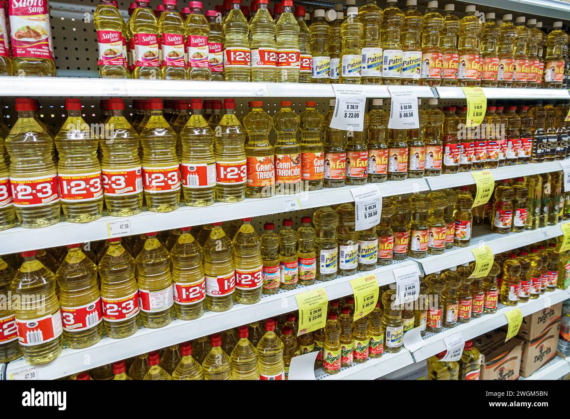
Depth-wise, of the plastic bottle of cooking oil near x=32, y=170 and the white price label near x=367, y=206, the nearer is the plastic bottle of cooking oil.
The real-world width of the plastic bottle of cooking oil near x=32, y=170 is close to 0.1 metres.
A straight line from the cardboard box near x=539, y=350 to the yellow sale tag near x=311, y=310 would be 1.3 metres long.
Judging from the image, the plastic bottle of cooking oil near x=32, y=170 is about 0.3 metres long.
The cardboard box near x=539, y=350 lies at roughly 2.1 metres from the camera.
